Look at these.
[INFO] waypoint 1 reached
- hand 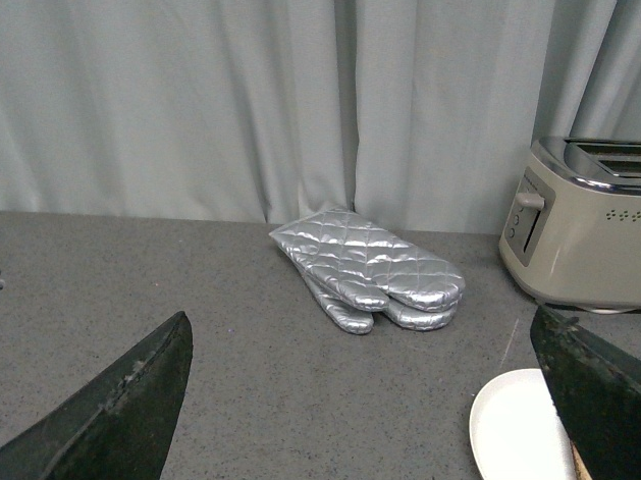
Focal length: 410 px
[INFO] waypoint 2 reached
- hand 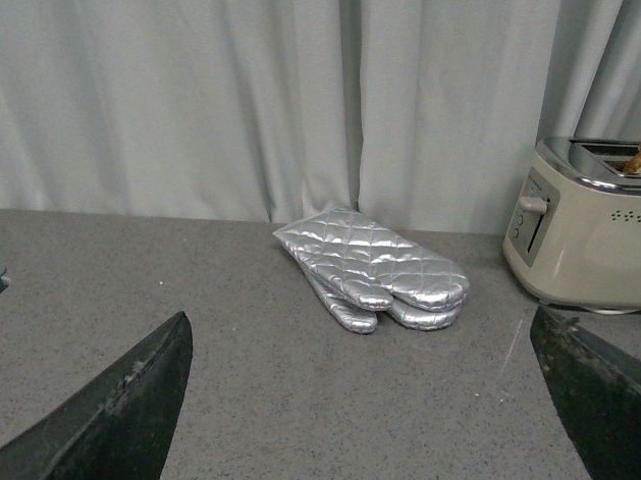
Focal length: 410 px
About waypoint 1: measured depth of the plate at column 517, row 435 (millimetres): 377
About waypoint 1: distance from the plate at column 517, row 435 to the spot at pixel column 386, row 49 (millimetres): 475
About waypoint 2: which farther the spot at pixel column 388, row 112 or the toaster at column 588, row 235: spot at pixel column 388, row 112
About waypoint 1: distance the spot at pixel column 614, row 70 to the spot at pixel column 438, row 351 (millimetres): 449
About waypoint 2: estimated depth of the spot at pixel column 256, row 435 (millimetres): 371
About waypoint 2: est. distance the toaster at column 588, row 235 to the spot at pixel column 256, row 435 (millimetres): 424
